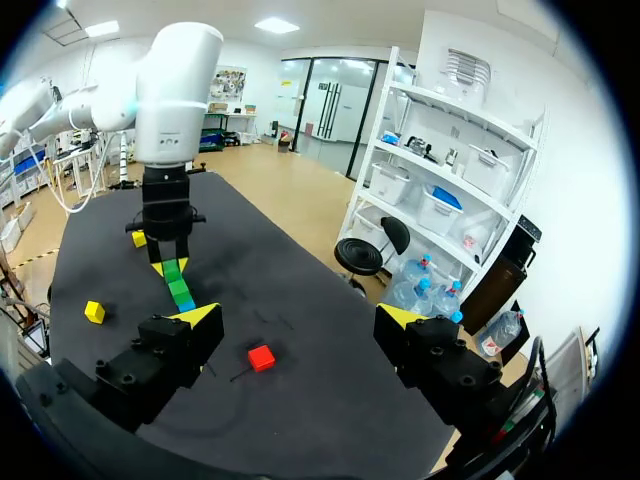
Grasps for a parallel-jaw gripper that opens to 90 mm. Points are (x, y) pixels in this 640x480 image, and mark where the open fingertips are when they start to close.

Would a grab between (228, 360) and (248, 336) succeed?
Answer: No

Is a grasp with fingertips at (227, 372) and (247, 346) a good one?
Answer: No

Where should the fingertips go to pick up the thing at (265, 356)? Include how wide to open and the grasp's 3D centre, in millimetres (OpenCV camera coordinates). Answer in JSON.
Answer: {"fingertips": [[245, 366], [275, 355]], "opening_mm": 54, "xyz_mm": [-71, 202, 282]}

